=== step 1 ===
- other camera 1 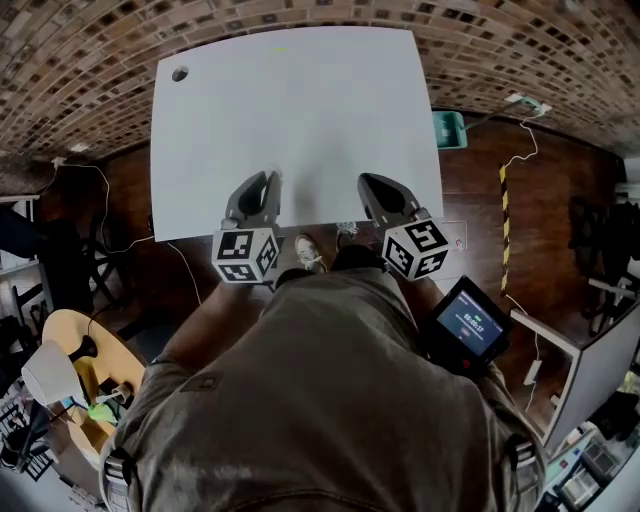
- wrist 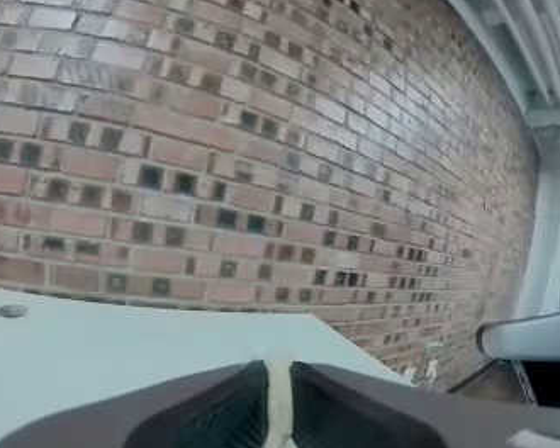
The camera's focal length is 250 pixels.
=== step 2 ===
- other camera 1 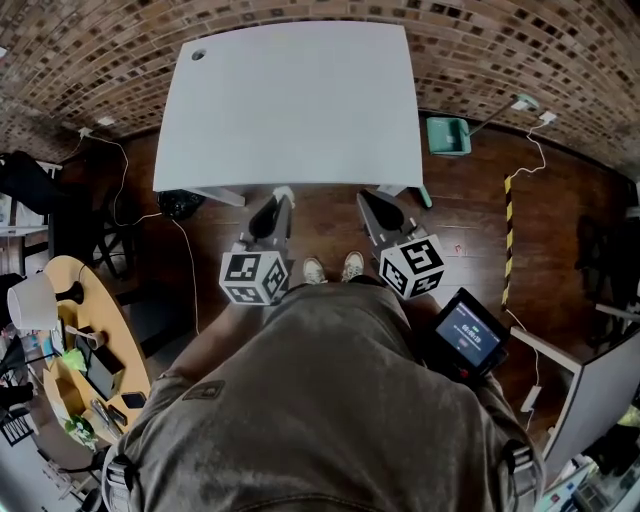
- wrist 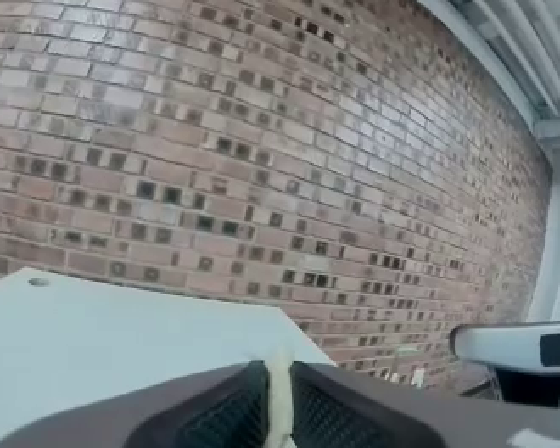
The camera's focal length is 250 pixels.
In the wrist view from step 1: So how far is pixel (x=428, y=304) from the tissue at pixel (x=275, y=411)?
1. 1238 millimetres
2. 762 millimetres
1
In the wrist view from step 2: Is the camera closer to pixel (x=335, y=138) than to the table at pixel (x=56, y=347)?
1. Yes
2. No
2
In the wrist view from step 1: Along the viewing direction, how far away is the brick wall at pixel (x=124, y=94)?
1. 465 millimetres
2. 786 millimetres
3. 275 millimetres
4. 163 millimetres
1
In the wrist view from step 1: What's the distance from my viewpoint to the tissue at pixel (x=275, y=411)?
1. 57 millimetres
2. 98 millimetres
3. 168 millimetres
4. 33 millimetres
2
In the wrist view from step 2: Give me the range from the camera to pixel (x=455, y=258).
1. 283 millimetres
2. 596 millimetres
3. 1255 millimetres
3
